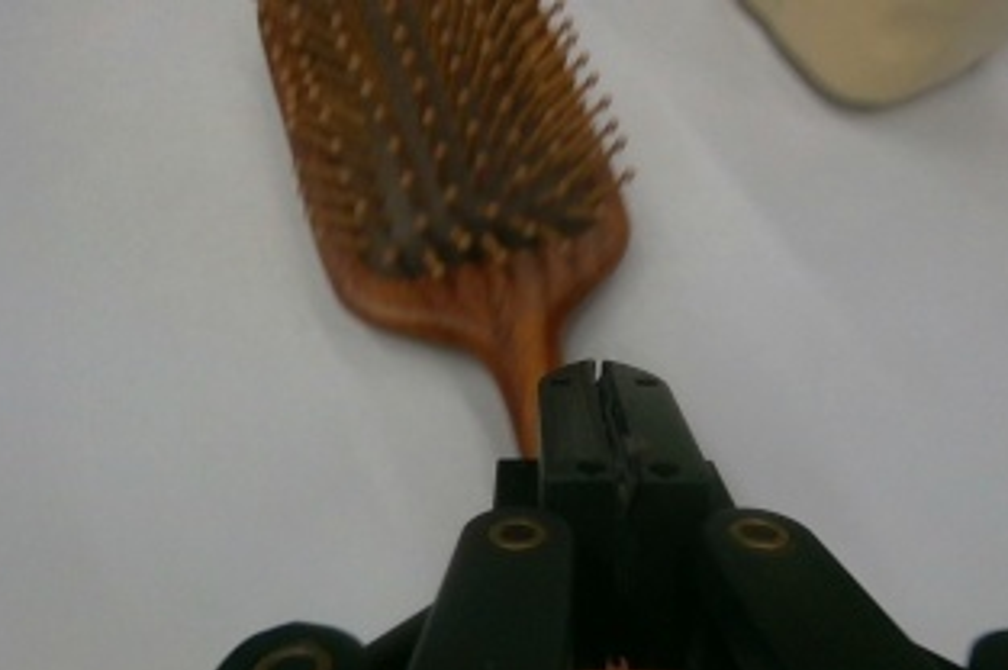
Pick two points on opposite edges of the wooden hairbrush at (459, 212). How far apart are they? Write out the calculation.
Actual size ~ 7.9 cm
Endpoints: (321, 247), (615, 174)
Size in pixels = sqrt((615 - 321)**2 + (247 - 174)**2) = 303 px
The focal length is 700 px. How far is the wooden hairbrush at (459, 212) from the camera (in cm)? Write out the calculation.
Distance from the camera = focal length * actual size / size in pixels = 700 * 7.9 / 303 = 18.3 cm
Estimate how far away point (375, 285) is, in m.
0.173
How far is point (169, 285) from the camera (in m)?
0.183
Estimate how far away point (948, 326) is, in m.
0.206
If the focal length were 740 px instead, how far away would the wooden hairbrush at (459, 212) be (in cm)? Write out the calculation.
Distance from the camera = focal length * actual size / size in pixels = 740 * 7.9 / 303 = 19.3 cm
